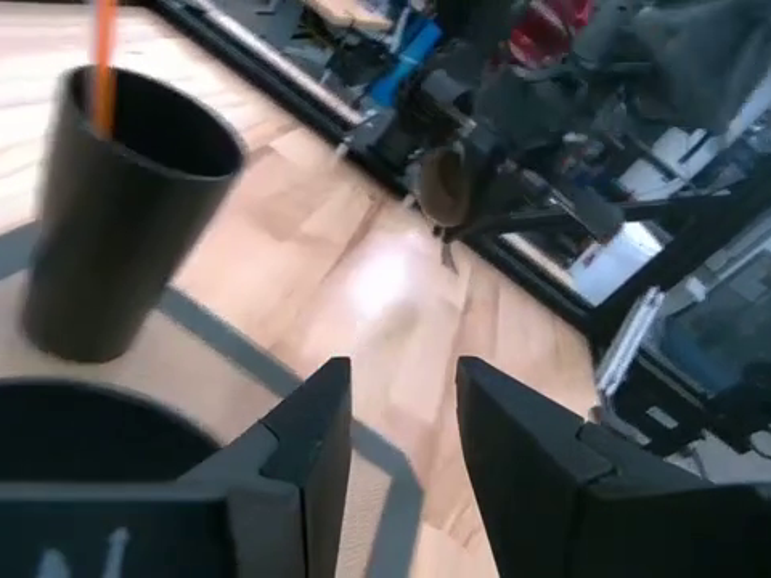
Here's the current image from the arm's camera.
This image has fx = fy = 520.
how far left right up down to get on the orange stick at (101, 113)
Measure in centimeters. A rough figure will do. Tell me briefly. About 12 cm left and 5 cm up.
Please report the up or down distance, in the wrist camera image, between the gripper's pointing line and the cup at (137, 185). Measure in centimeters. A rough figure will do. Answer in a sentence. The cup at (137, 185) is 3 cm up.
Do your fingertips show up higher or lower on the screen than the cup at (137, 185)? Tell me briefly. In the picture, the fingertips appear lower than the cup at (137, 185).
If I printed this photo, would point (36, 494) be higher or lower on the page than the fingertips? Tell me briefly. In the photo, point (36, 494) appears lower than the fingertips.
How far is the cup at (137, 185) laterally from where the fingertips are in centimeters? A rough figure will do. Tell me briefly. For the cup at (137, 185): 9 cm left.
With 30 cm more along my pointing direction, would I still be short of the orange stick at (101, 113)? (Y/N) N
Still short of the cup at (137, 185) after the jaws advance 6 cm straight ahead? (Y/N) Y
